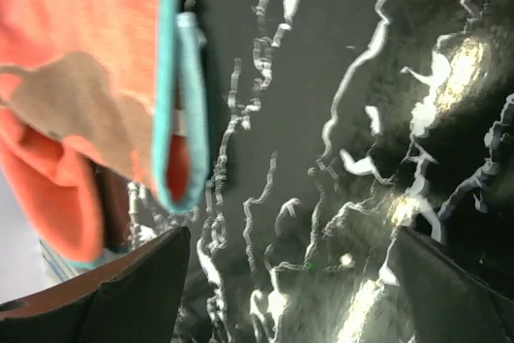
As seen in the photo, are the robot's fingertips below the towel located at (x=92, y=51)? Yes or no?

yes

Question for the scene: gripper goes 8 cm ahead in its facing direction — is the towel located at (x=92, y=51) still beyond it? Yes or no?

yes

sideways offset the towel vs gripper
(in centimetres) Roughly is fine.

left by 14

